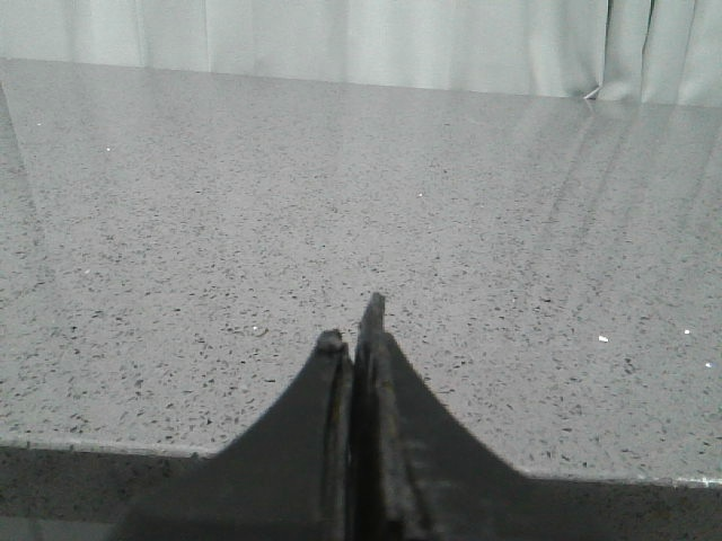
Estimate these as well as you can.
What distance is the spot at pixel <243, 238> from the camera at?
approx. 0.326 metres
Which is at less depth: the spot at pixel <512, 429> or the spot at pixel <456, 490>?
the spot at pixel <456, 490>
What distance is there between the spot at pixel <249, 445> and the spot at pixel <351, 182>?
approx. 0.356 metres
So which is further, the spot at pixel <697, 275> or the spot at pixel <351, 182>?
the spot at pixel <351, 182>
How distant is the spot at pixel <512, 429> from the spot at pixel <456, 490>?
approx. 0.152 metres
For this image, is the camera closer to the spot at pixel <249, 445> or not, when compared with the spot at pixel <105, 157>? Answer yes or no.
yes
